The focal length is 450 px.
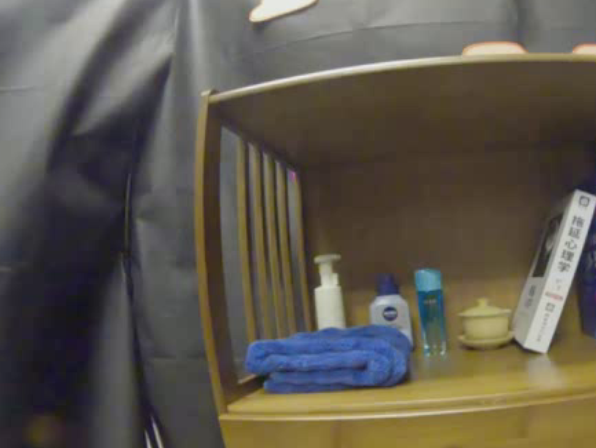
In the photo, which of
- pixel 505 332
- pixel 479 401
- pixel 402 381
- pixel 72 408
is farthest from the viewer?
pixel 72 408

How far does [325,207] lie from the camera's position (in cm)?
81.4

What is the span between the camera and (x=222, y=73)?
3.205ft

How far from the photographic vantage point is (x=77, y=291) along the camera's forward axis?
0.786 m

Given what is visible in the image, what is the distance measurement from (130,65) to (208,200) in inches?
26.77

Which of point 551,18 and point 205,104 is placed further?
point 551,18

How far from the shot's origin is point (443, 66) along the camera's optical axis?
17.13 inches

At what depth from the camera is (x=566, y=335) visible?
23.47 inches

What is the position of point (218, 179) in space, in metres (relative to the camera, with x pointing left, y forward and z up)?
(0.093, 0.514, 0.059)

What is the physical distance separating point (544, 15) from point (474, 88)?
1.896 ft

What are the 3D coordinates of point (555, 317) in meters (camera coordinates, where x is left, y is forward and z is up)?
(-0.331, 0.504, -0.135)

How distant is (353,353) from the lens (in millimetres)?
460

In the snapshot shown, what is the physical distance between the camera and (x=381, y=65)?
45.5cm

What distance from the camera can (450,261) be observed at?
725 mm

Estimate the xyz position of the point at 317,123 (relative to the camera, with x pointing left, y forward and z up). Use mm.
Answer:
(-19, 593, 153)

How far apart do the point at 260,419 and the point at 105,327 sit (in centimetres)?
53.6

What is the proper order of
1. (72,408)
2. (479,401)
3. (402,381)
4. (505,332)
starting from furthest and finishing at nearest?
(72,408) → (505,332) → (402,381) → (479,401)

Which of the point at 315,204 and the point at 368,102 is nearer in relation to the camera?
the point at 368,102

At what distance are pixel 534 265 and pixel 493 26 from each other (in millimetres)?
607

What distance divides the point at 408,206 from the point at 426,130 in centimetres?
18.5

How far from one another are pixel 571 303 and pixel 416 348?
0.913 feet

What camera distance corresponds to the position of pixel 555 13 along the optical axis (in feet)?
2.626
